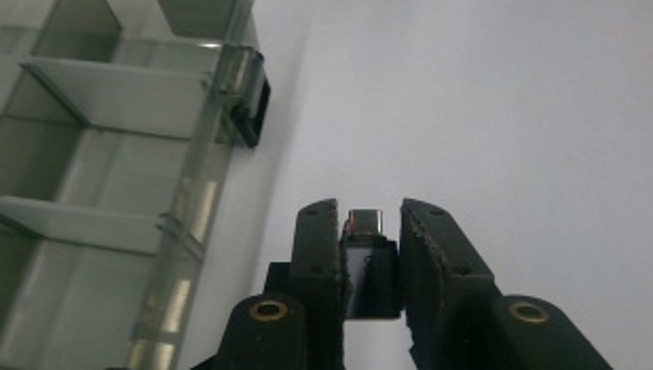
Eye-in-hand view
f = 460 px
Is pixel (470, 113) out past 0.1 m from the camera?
Yep.
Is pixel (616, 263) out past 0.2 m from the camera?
Nope.
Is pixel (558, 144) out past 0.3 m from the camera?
Nope.
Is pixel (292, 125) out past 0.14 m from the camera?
Yep.
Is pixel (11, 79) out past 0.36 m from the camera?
Nope.
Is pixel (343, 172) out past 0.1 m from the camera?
Yep.
